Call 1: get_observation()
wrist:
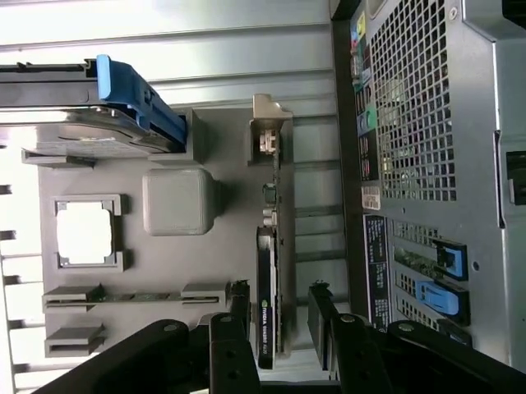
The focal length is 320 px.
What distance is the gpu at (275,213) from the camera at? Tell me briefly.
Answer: Maybe 20.0 centimetres.
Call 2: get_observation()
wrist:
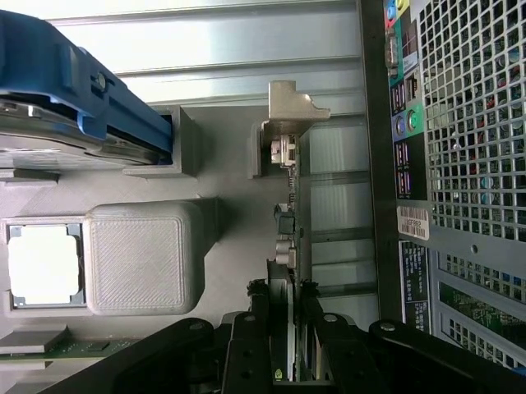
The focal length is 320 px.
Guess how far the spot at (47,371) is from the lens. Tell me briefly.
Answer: Its depth is about 21.9 centimetres.
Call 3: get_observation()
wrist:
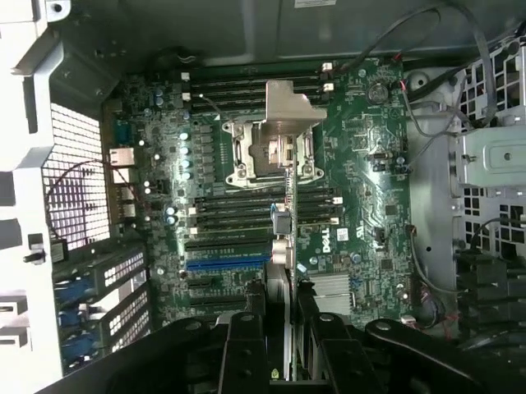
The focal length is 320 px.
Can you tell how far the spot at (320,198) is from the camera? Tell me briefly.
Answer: 33.9 centimetres or so.
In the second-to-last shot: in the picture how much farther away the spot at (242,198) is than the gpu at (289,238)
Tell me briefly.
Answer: 6.5 centimetres behind.
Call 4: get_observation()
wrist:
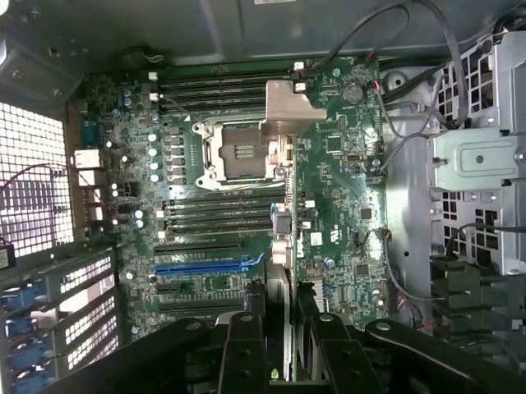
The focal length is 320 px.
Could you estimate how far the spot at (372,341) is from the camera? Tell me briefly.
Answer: 9.9 centimetres or so.
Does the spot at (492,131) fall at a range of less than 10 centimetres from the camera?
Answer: No.
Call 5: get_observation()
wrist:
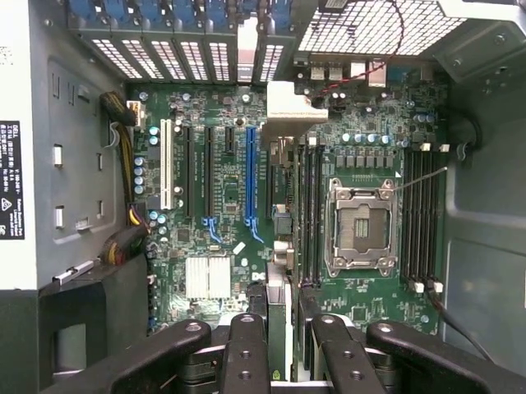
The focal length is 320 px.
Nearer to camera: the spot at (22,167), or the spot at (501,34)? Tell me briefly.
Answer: Pretty sure it's the spot at (22,167).
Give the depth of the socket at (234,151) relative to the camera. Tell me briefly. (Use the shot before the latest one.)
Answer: That's 32.9 centimetres.
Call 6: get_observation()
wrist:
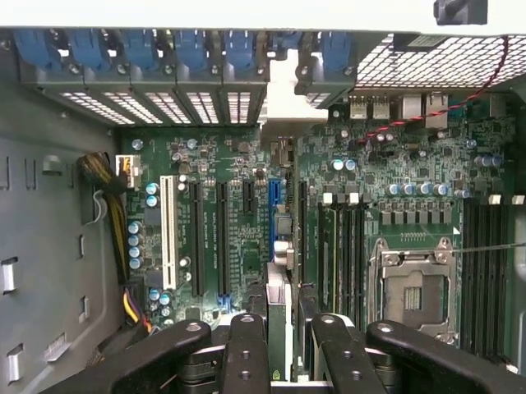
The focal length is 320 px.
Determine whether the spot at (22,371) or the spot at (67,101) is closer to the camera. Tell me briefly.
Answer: The spot at (22,371) is closest.
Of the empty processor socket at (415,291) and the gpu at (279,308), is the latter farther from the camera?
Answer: No.
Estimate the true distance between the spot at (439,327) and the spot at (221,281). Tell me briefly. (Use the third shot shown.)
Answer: Estimated: 24.3 centimetres.
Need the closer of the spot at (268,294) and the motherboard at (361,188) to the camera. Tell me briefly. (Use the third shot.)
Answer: It's the spot at (268,294).
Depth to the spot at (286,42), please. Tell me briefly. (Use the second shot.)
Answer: The spot at (286,42) sits about 22.2 centimetres away.
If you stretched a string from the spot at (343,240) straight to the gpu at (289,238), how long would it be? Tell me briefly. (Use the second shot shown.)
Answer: ~8.4 centimetres
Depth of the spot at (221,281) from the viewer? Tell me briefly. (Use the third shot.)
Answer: Estimated at 34.8 centimetres.
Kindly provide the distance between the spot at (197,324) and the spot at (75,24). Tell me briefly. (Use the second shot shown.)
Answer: Roughly 22.8 centimetres in a straight line.
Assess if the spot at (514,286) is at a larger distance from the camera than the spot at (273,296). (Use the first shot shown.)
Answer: No.
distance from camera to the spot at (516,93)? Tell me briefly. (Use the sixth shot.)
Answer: The spot at (516,93) sits about 23.6 centimetres away.
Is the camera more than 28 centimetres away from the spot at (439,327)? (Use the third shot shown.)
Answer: Yes.
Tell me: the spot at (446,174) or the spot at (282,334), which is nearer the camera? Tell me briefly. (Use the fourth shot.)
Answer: The spot at (282,334) is in front.
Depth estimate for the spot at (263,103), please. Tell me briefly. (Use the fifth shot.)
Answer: The spot at (263,103) sits about 32.4 centimetres away.
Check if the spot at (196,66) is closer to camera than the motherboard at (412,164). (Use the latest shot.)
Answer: Yes.
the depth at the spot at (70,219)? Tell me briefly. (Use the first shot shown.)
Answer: Roughly 26.0 centimetres from the viewpoint.
